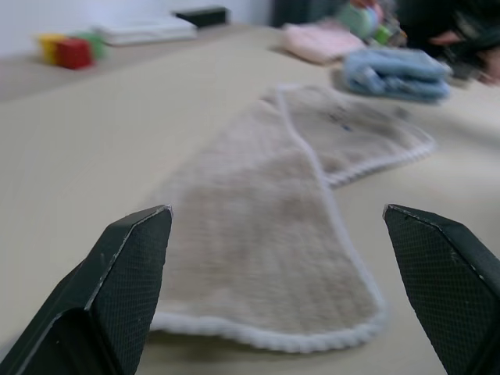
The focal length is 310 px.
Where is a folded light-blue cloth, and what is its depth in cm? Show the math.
Pixel: (399, 74)
Edge pixels: (342, 66), (448, 79)
Span in pixels = √((448 - 342)² + (79 - 66)²) = 107 px
Real span ≈ 16.0 cm
Depth = focal length · real span / span in pixels = 310 · 16.0 / 107 = 46.4 cm
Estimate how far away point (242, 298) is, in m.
0.17
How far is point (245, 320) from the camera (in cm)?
16.0
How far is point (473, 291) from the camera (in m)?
0.06
